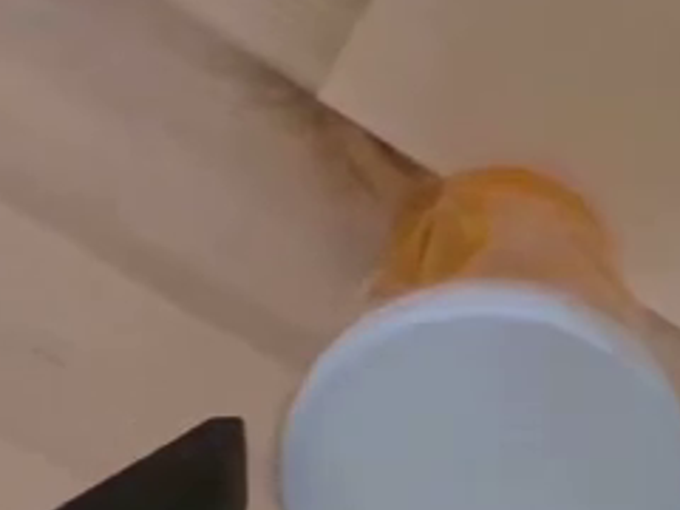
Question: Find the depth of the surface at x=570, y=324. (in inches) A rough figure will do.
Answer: 3 in

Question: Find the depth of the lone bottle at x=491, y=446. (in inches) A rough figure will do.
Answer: 4 in

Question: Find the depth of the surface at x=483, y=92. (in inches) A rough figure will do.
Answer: 6 in

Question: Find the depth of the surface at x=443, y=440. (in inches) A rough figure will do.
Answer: 4 in

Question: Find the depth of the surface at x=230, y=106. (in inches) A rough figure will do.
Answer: 6 in

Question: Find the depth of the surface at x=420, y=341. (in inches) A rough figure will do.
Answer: 4 in

